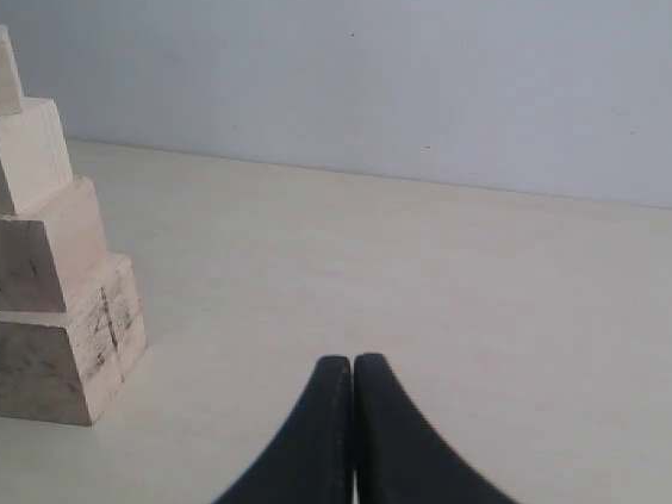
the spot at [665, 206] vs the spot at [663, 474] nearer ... the spot at [663, 474]
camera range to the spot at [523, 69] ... 603 mm
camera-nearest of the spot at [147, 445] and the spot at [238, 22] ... the spot at [147, 445]
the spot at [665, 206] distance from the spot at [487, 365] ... 355 mm
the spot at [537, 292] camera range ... 497 mm
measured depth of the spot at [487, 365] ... 417 mm
